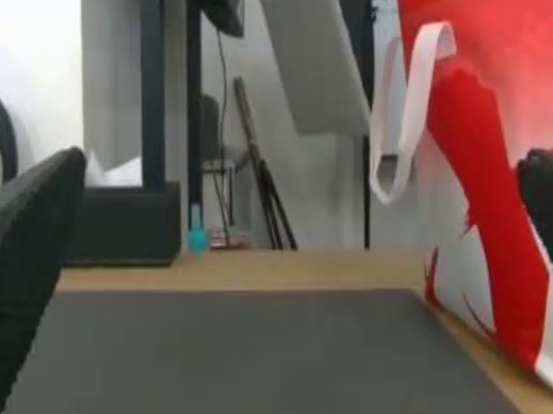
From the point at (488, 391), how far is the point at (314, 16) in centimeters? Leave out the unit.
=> 152.1
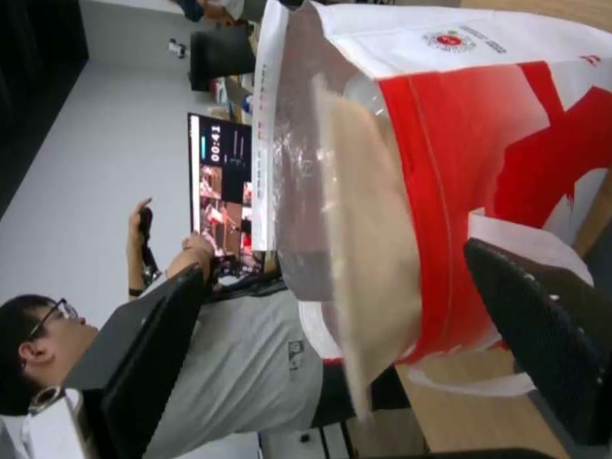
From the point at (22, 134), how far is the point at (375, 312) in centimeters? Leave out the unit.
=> 479.9
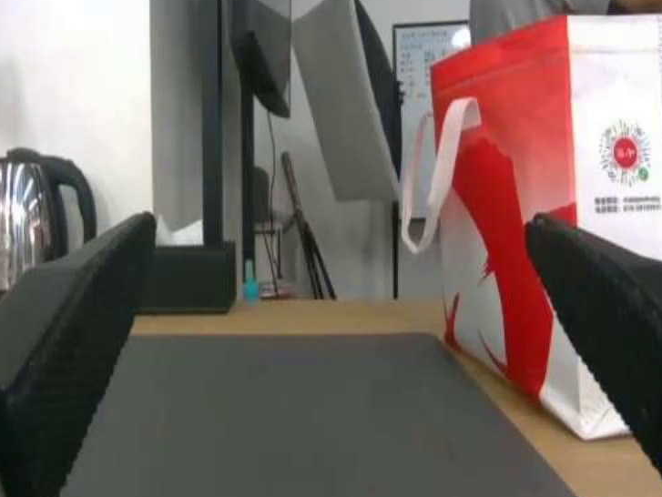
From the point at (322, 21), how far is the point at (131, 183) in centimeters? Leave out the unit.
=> 112.0
